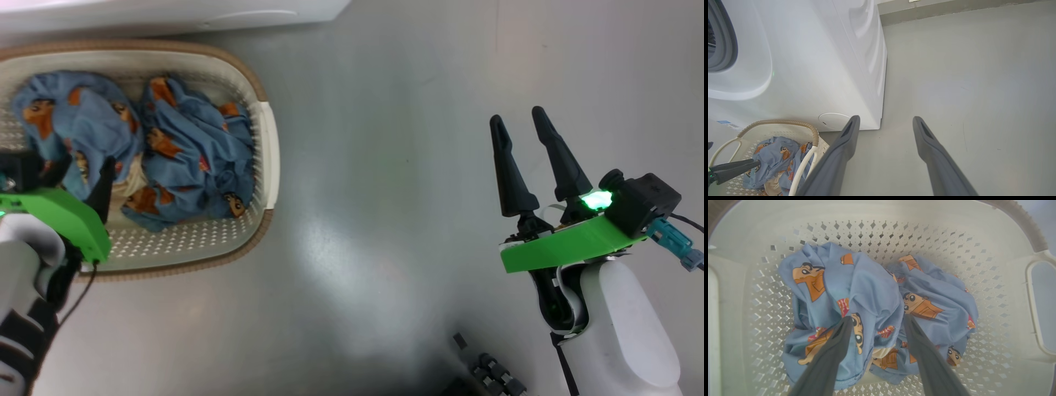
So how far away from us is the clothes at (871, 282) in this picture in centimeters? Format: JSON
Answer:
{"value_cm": 12.3}
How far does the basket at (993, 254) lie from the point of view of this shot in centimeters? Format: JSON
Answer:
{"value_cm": 15.4}
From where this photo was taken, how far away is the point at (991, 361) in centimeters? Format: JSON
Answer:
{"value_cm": 17.3}
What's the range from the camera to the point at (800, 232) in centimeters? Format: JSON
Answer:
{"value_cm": 11.0}
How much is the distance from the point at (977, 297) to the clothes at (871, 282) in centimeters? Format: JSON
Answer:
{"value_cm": 16.4}
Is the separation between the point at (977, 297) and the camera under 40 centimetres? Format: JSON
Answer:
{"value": true}
